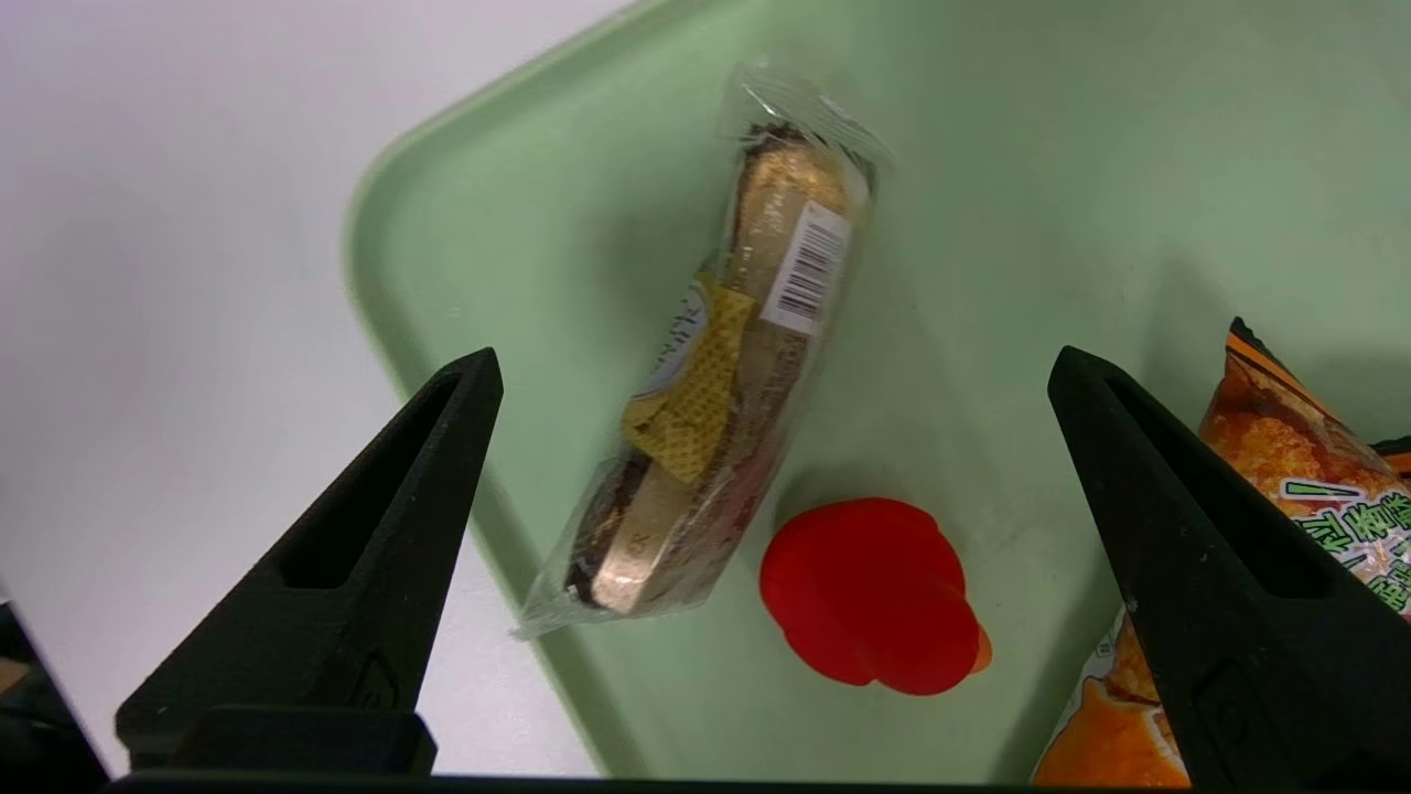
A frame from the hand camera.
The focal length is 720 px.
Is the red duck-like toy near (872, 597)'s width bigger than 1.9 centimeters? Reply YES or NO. YES
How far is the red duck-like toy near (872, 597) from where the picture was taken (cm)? approximately 15.8 centimeters
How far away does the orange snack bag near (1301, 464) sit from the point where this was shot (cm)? approximately 13.3 centimeters
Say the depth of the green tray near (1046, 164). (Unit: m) approximately 0.178 meters
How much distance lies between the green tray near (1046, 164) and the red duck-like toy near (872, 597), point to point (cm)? approximately 11.5 centimeters
